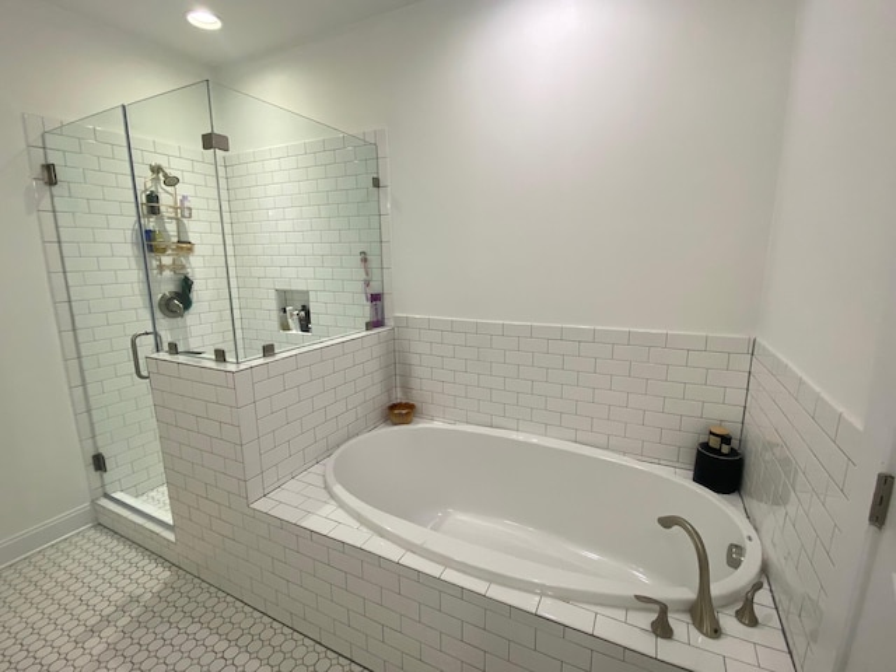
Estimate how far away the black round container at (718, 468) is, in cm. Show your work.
Edges: (699, 443), (738, 491)
Real span ≈ 25.4 cm
Span in pixels = √((738 - 699)² + (491 - 443)²) = 62 px
Focal length ≈ 400 px
Distance from the camera = focal length · real span / span in pixels = 400 · 25.4 / 62 = 163.9 cm
